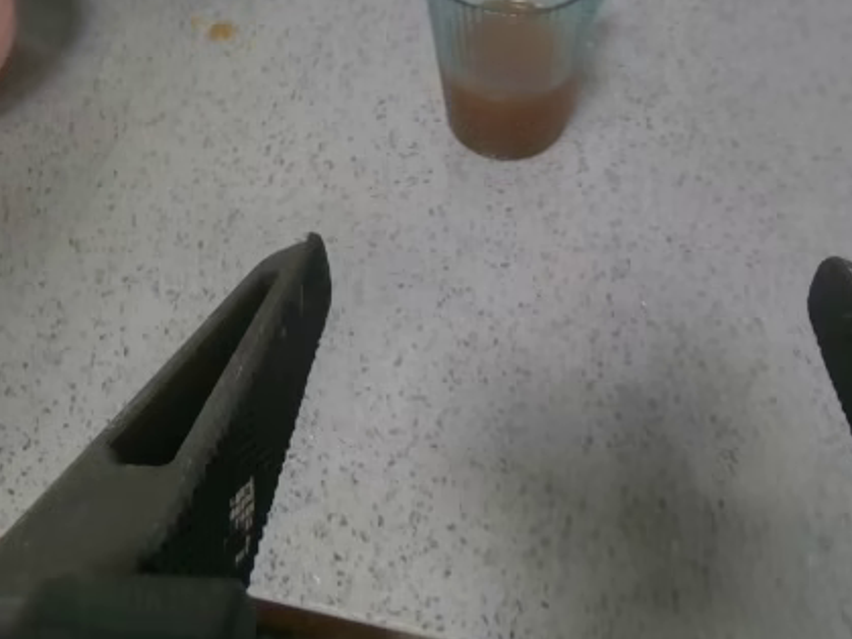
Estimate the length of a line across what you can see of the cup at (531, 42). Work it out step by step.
Physical size ≈ 7.5 cm
Edge pixels: (434, 42), (588, 42)
Size in pixels = 588 - 434 = 154 px
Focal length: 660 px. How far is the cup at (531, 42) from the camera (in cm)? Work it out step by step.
Depth = focal length × physical size / size in pixels = 660 × 7.5 / 154 = 32.1 cm
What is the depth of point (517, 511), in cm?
29.2
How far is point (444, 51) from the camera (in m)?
0.321
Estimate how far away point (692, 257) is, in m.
0.355
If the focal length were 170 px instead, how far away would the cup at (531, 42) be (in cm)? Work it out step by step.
Depth = focal length × physical size / size in pixels = 170 × 7.5 / 154 = 8.3 cm
